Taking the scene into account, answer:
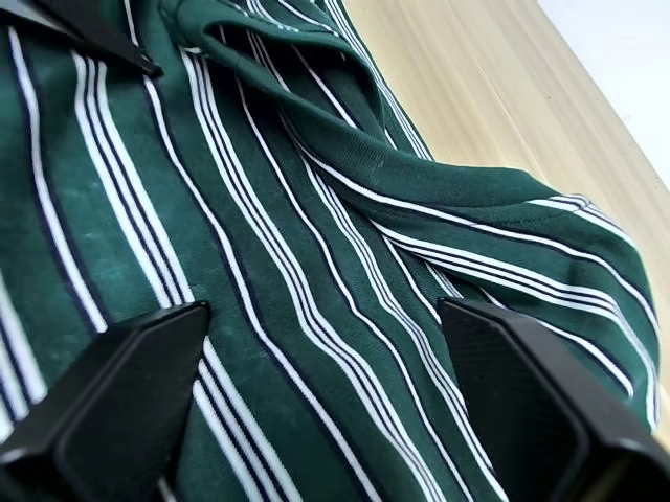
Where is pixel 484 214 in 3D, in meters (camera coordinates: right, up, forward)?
(0.066, 0.024, 0.141)

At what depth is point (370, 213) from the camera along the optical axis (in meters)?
0.134

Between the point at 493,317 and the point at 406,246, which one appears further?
the point at 406,246

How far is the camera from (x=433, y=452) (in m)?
0.106

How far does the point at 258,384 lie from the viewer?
0.287 feet

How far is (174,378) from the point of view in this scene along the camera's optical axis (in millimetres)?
76

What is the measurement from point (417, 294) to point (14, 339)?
0.407ft

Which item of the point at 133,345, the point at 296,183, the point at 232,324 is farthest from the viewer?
the point at 296,183

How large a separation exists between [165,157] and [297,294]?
0.220 ft

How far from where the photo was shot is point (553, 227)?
0.140m

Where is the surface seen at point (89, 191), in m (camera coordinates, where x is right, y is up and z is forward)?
(-0.074, 0.023, 0.096)

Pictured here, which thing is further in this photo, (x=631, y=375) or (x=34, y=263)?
(x=631, y=375)

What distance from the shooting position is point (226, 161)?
12.1 cm

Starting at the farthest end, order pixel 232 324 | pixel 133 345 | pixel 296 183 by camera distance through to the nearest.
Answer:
1. pixel 296 183
2. pixel 232 324
3. pixel 133 345

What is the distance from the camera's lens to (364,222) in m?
0.134

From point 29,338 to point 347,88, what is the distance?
6.15 inches

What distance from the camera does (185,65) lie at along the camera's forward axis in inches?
4.97

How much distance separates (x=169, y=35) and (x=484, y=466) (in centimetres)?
19.8

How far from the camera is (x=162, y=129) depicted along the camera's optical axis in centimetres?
11.4

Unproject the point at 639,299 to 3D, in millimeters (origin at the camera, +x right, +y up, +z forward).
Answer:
(150, -15, 155)

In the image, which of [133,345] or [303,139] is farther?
[303,139]

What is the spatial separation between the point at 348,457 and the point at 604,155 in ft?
1.269

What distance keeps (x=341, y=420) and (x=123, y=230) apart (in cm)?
8.3
